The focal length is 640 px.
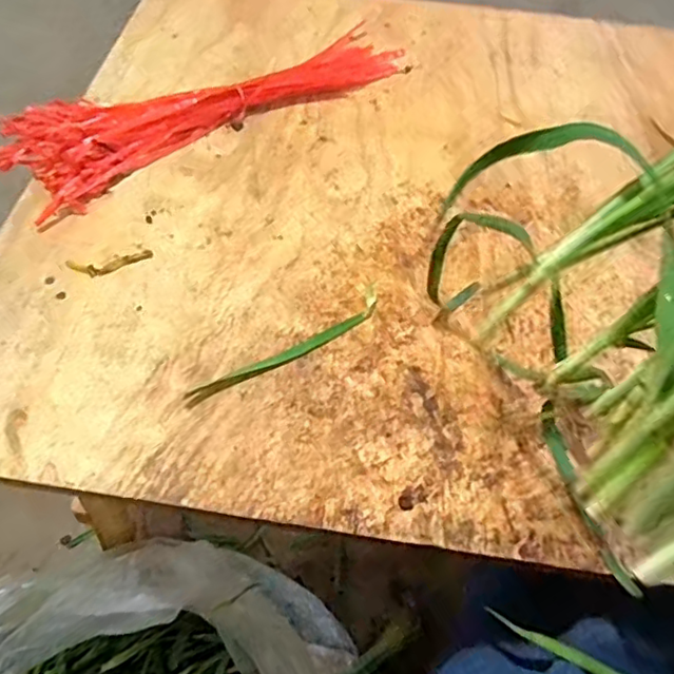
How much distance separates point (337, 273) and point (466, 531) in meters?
0.20

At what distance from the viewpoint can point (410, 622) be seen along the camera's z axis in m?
0.79

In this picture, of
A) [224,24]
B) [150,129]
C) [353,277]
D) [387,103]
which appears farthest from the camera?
[224,24]

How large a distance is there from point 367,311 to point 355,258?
0.163 feet

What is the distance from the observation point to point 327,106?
0.58 metres

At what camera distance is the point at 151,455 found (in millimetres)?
364

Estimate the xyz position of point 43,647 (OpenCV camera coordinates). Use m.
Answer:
(-0.238, 0.252, 0.509)

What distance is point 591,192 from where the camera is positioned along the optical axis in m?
0.54

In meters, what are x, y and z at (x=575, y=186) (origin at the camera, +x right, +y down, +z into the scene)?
(0.198, -0.126, 0.537)

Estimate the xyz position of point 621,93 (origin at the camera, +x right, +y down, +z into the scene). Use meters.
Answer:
(0.276, -0.237, 0.627)

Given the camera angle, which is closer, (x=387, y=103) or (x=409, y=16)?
(x=387, y=103)

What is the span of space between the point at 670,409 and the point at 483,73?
0.53 metres

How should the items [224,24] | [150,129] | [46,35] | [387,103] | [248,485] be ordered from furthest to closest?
1. [46,35]
2. [224,24]
3. [387,103]
4. [150,129]
5. [248,485]

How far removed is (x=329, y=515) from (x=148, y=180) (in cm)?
29.8

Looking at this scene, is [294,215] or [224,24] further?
[224,24]

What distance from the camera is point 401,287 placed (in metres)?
0.46

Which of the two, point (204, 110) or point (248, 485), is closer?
point (248, 485)

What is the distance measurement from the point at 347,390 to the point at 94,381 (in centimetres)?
15.8

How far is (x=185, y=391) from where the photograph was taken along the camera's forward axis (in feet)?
1.27

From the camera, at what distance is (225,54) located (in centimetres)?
61.4

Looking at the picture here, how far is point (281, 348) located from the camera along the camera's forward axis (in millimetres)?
416

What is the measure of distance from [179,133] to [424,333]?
10.55 inches

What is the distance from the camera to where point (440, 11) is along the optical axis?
69.5 centimetres
